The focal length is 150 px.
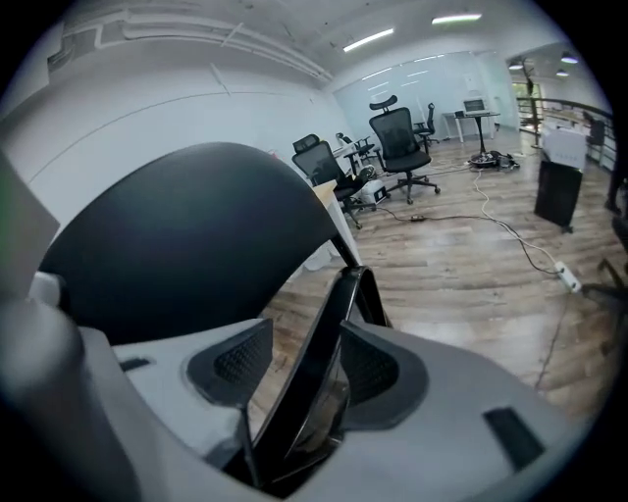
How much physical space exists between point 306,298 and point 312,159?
165.6cm

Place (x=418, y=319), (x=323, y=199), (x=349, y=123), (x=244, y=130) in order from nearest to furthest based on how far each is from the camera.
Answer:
1. (x=323, y=199)
2. (x=418, y=319)
3. (x=244, y=130)
4. (x=349, y=123)

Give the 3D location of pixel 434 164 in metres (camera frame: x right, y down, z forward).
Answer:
(2.246, -1.512, 1.895)

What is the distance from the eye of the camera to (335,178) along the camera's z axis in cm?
181.8

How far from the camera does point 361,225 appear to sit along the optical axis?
5.272 feet

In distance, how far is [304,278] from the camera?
4.725 ft

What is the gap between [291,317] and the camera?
1153 mm

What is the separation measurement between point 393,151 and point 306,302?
2083mm

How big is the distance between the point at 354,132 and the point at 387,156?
11.183 feet

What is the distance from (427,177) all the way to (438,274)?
64.37 inches

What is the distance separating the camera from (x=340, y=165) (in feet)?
10.161

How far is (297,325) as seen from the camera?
1069 millimetres

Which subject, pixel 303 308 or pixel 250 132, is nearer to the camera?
pixel 303 308

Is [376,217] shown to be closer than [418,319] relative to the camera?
No

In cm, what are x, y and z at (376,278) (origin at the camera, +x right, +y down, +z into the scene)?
(52.2, 21.0, 102.6)

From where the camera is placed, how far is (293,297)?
1.316m

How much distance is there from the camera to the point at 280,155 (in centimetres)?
144.9
